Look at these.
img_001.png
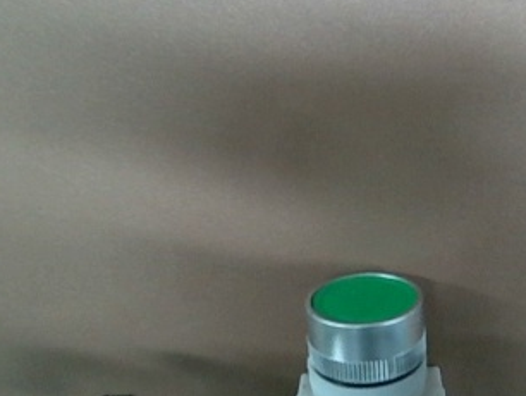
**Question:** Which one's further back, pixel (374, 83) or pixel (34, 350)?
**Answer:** Pixel (34, 350)

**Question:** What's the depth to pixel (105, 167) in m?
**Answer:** 0.165 m

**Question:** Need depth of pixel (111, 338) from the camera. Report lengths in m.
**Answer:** 0.181 m

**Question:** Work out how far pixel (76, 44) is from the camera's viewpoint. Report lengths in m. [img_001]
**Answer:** 0.156 m

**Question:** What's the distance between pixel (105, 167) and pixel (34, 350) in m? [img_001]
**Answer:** 0.054 m

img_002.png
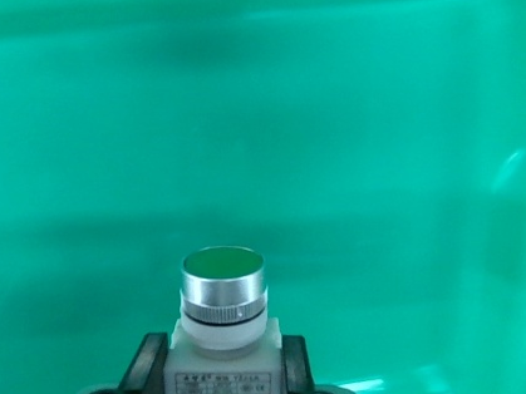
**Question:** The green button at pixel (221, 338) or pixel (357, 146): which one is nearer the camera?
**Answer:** The green button at pixel (221, 338)

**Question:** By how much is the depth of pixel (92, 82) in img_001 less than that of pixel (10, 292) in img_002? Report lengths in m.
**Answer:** 0.063 m

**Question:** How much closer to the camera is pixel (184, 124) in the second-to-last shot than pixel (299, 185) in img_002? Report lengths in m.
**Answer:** 0.055 m

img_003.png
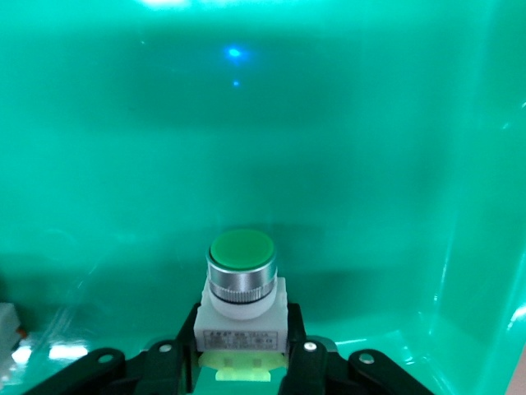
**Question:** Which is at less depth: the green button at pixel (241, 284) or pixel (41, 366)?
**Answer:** The green button at pixel (241, 284)

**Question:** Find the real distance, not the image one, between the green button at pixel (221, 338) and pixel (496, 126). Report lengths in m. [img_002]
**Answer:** 0.148 m

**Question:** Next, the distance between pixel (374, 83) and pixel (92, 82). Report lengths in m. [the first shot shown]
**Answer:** 0.064 m

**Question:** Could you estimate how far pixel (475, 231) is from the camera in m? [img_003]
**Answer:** 0.135 m

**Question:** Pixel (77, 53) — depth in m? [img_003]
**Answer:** 0.104 m

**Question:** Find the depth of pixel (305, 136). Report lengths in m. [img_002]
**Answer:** 0.204 m

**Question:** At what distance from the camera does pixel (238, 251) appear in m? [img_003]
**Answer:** 0.121 m

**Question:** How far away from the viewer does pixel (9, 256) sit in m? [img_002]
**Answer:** 0.213 m

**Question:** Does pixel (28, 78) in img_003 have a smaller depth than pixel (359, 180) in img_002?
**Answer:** Yes

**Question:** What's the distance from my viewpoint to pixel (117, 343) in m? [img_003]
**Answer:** 0.170 m

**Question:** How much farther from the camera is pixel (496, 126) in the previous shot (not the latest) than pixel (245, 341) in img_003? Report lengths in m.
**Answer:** 0.087 m

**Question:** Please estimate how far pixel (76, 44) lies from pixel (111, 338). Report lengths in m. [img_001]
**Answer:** 0.075 m

